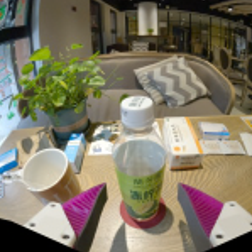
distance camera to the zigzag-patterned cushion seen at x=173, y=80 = 106.4 centimetres
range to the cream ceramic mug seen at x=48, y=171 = 23.0 centimetres
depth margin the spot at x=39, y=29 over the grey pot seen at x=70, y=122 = 78.9 centimetres
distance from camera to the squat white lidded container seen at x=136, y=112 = 12.2 centimetres
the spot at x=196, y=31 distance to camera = 457.3 centimetres
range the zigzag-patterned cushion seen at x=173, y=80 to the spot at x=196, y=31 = 554.9 centimetres
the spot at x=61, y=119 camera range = 38.7 centimetres
